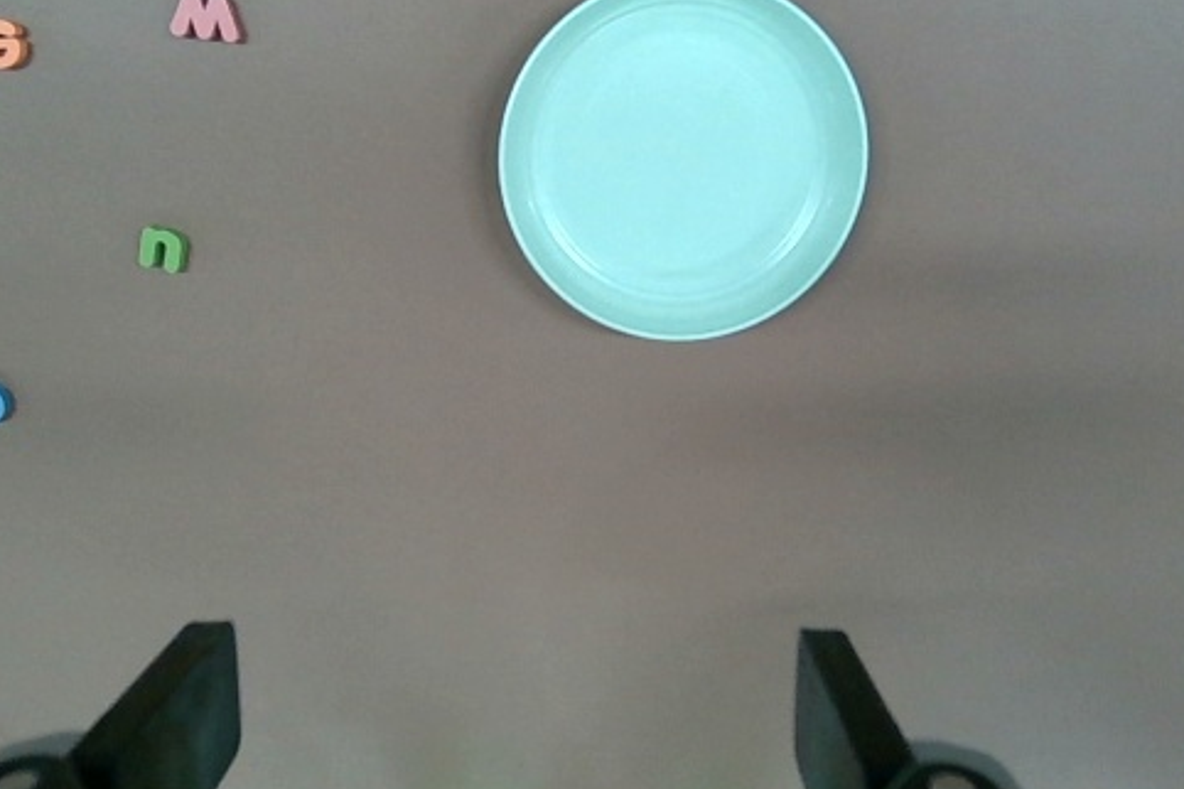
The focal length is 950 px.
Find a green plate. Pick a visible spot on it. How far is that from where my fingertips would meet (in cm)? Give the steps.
Where the fingertips would meet: pixel (525, 650), depth ≈ 16.4 cm
Green plate: pixel (684, 156), depth ≈ 53.0 cm
Forward = object depth - fingertip depth = 53.0 - 16.4 = 36.6 cm
Right of the fingertips ≈ 6.4 cm
Down from the fingertips ≈ -14.2 cm
Straight-line distance = √(forward² + right² + down²) = √(36.6² + 6.4² + (-14.2)²) = 39.8 cm
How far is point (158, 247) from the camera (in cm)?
54.3
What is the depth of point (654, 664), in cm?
61.7
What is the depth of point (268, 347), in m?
0.56
